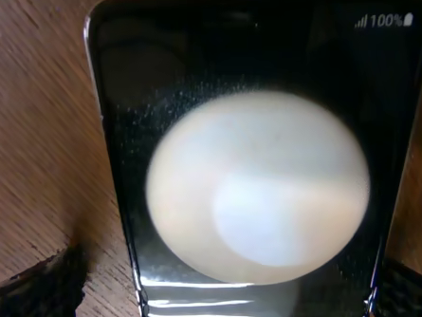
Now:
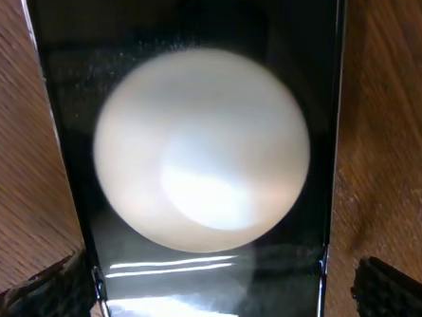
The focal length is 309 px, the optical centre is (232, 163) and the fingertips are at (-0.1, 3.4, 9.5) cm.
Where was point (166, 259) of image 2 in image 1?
[208, 286]
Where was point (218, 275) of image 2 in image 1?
[258, 305]
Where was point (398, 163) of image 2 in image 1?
out of view
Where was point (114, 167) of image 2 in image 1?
[165, 197]
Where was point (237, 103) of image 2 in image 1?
[299, 147]
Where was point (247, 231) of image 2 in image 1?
[293, 268]
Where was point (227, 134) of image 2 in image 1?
[285, 176]
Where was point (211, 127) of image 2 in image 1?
[268, 169]
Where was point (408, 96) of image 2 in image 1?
out of view
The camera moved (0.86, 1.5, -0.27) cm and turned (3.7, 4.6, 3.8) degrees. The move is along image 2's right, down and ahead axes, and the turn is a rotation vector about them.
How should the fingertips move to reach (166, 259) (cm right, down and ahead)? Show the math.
Match in image 1: (208, 286)
Lens distortion: small
Corrected for the turn = (208, 286) rotated by (-3.7, -4.6, -3.8) degrees = (191, 313)
Disparity in y = 313 - 259 = 54 px
Pixels from centre = 313 - 163 = 150 px
Depth = (focal length * move down - pixels from centre * move ahead) / disparity = (309 * 1.5 - 150 * (-0.27)) / 54 = (463.5 - (-40.5)) / 54 = 504 / 54 = 9.3 cm
Right of the camera = (x - centre x) * depth / focal length = (166 - 232) * 9.3 / 309 = -2.0 cm
Down from the camera = (y - centre y) * depth / focal length = (259 - 163) * 9.3 / 309 = 2.9 cm
From the fingertips = (right, down, depth) - fingertips = (-2.0, 2.9, 9.3) - (-0.1, 3.4, 9.5) = (-1.9, -0.5, -0.2) cm
Between the fingers? yes
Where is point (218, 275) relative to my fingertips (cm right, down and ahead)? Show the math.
Match in image 1: (258, 305)
Lens distortion: small
Corrected for the turn = (258, 305) rotated by (-3.7, -4.6, -3.8) degrees = (244, 328)
Disparity in y = 328 - 275 = 53 px
Pixels from centre = 328 - 163 = 165 px
Depth = (focal length * move down - pixels from centre * move ahead) / disparity = (309 * 1.5 - 165 * (-0.27)) / 53 = (463.5 - (-44.55)) / 53 = 508.05 / 53 = 9.6 cm
Right of the camera = (x - centre x) * depth / focal length = (218 - 232) * 9.6 / 309 = -0.4 cm
Down from the camera = (y - centre y) * depth / focal length = (275 - 163) * 9.6 / 309 = 3.5 cm
From the fingertips = (right, down, depth) - fingertips = (-0.4, 3.5, 9.6) - (-0.1, 3.4, 9.5) = (-0.3, 0.1, 0.1) cm
Between the fingers? yes
